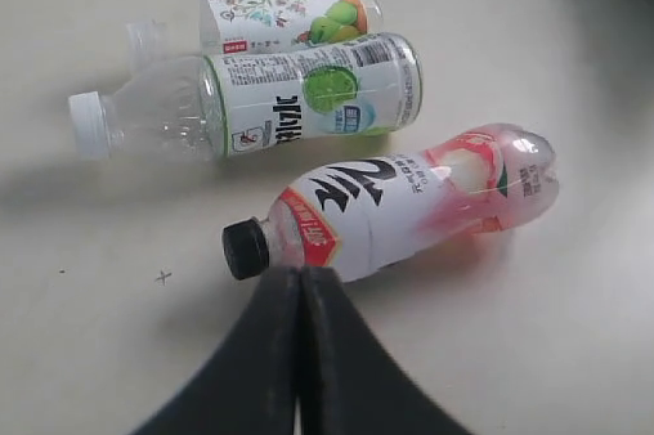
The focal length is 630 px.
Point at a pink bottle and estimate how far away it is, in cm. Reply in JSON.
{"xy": [354, 218], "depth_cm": 33.6}
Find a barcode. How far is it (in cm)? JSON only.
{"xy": [371, 52], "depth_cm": 41.4}
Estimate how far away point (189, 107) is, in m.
0.378
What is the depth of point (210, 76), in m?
0.381
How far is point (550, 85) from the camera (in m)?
0.526
